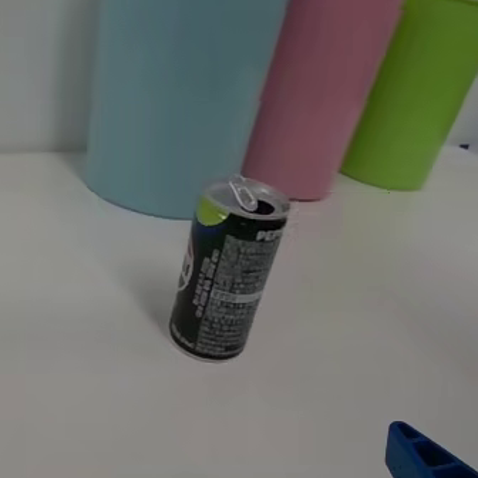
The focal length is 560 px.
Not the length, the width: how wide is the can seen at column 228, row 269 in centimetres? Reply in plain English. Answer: A grasp on the can seen at column 228, row 269 requires a jaw opening of about 4.9 centimetres.
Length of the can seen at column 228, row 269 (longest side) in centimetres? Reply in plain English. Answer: Measured along its longest side, the can seen at column 228, row 269 is about 11.2 centimetres.
